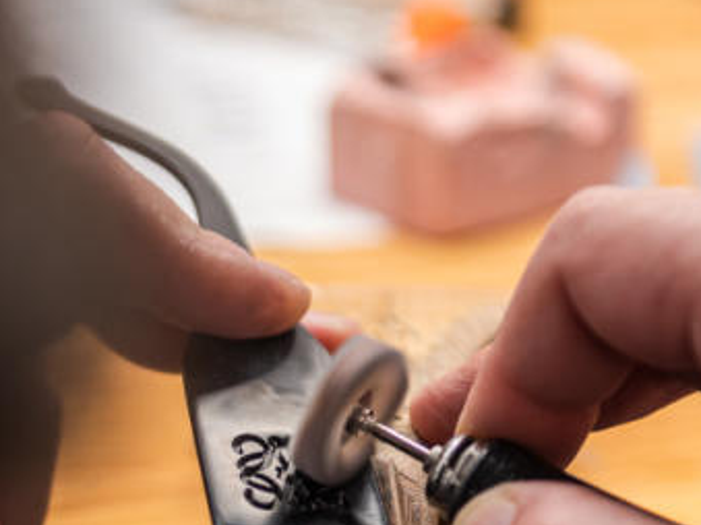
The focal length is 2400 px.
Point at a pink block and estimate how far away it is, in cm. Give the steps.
Location: (482, 131)
Opposite edges: (333, 156), (635, 106)
Size in pixels = sqrt((635 - 333)**2 + (156 - 106)**2) = 306 px
Real size ~ 6.8 cm
Distance from the camera = focal length * real size / size in pixels = 2400 * 6.8 / 306 = 53.3 cm
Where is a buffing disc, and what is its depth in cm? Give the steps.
Location: (340, 406)
Opposite edges: (313, 478), (385, 344)
Size in pixels = sqrt((385 - 313)**2 + (478 - 344)**2) = 152 px
Real size ~ 2.2 cm
Distance from the camera = focal length * real size / size in pixels = 2400 * 2.2 / 152 = 34.7 cm
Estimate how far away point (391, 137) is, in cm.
52.7
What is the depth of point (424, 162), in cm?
52.2
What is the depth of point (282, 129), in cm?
59.0
